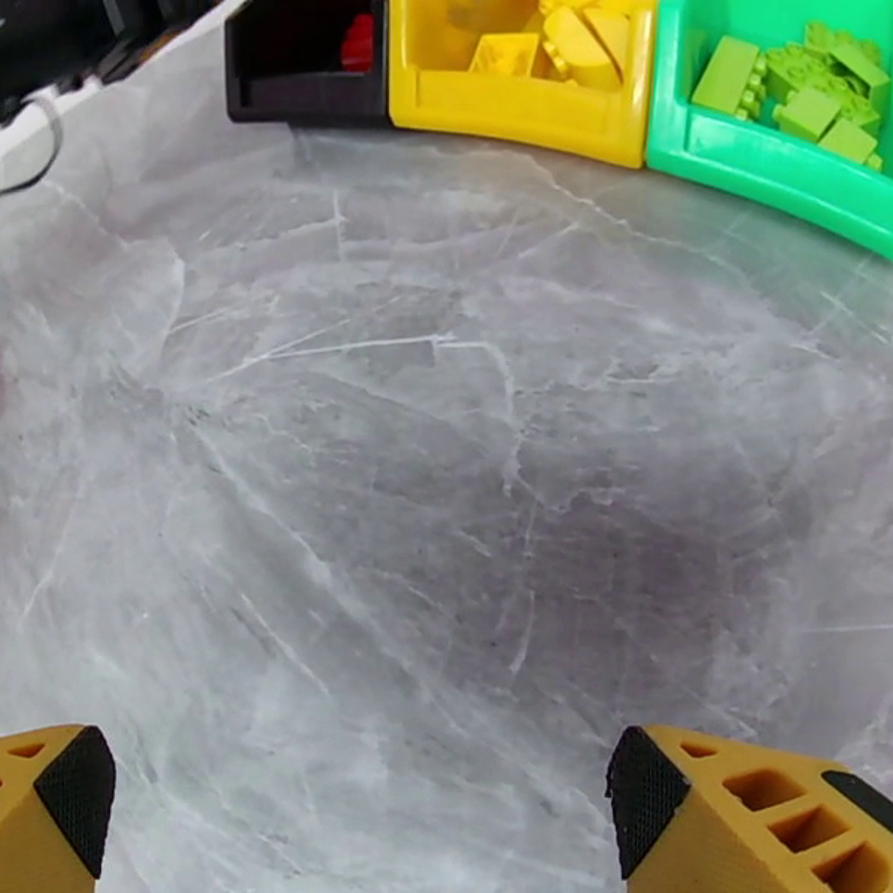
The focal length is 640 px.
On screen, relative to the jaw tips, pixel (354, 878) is lower.
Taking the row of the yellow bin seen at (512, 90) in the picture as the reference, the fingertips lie below it.
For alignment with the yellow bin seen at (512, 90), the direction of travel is right.
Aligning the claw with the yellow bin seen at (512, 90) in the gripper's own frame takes 2in right and 5in up.
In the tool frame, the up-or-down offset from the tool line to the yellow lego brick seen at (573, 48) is 6in up.
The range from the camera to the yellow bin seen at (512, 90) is 9in.
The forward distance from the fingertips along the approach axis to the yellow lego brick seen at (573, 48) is 9in.
